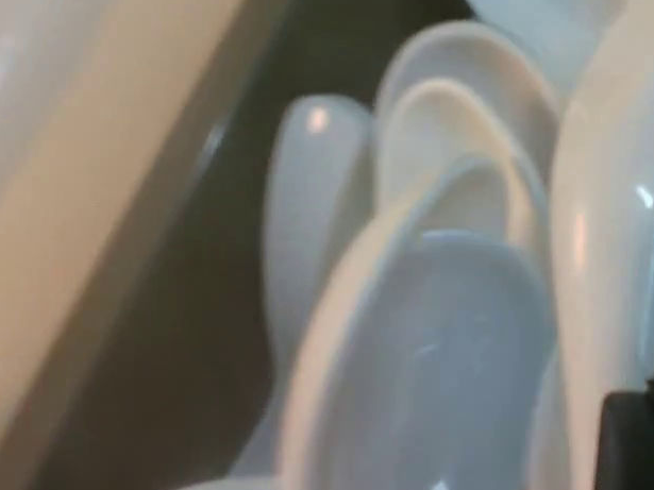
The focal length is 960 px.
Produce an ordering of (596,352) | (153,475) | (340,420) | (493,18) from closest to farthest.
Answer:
(596,352) → (340,420) → (493,18) → (153,475)

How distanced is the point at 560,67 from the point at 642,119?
4.3 cm

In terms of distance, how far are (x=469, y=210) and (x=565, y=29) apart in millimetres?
53

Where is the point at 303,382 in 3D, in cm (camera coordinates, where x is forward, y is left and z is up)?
(15.8, 0.4, -2.2)

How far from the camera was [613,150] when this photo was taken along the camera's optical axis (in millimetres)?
143

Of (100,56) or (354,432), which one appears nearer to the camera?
(354,432)

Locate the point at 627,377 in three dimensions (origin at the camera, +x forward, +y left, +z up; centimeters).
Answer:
(12.9, -4.1, -1.8)

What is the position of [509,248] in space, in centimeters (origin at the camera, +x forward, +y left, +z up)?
(15.3, -2.9, -0.1)

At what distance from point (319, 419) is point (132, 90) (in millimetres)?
123

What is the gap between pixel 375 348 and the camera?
0.508 feet

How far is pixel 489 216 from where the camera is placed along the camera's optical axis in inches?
6.25

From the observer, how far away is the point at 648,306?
0.134 m

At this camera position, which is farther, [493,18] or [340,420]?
[493,18]

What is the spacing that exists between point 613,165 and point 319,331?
0.054 m

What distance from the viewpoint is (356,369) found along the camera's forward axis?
0.155 m

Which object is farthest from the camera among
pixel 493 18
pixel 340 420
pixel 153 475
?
pixel 153 475

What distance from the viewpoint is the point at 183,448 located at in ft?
0.775

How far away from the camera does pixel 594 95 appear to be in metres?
0.150

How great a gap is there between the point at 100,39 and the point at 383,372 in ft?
0.404

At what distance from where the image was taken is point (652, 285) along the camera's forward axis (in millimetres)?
135

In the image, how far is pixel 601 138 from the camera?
145 millimetres

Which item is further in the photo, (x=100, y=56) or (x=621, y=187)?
(x=100, y=56)

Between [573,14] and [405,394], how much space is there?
3.37 inches
